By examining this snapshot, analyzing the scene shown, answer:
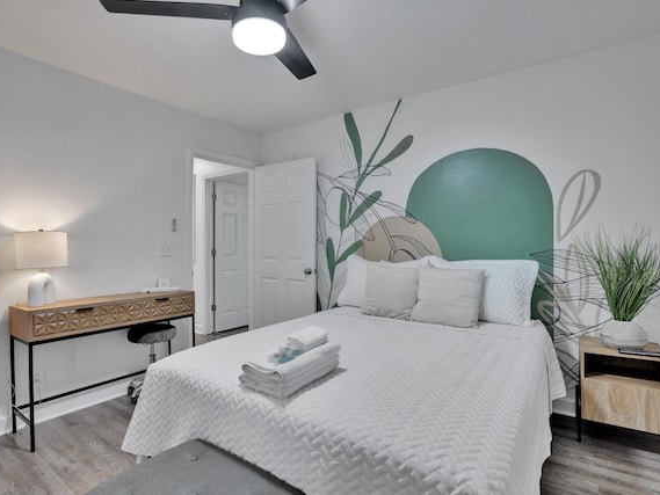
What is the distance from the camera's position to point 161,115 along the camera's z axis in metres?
3.24

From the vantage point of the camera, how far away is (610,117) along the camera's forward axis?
246 centimetres

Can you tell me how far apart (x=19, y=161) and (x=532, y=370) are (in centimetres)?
328

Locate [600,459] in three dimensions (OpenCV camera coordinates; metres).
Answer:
(1.48, 1.17, 2.05)

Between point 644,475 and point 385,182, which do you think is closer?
point 644,475

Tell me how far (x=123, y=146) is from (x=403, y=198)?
240 cm

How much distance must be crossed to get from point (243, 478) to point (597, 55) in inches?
125

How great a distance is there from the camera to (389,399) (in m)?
1.28

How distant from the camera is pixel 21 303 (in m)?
2.41

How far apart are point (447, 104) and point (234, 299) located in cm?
358

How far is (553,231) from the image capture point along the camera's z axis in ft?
8.68

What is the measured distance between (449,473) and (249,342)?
1.26m

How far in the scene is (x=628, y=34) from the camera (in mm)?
2297

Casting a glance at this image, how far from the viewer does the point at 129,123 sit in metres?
3.01

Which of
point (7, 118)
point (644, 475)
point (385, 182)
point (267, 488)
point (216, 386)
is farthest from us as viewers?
point (385, 182)

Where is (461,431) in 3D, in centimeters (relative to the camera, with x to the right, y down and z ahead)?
(38, 54, 107)

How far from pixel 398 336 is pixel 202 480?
4.18 feet

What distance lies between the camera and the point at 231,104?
131 inches

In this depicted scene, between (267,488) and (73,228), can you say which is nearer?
(267,488)

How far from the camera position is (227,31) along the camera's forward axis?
2187mm

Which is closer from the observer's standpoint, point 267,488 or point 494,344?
point 267,488

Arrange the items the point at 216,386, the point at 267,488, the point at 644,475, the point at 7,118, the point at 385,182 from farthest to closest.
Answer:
the point at 385,182 → the point at 7,118 → the point at 644,475 → the point at 216,386 → the point at 267,488

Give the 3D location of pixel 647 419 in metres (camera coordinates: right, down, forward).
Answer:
(1.72, 0.93, 2.03)
